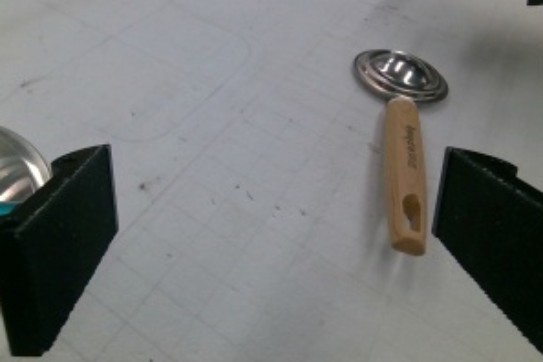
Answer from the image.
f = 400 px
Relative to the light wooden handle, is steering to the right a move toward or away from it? toward
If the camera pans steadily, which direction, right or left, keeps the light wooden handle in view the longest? right
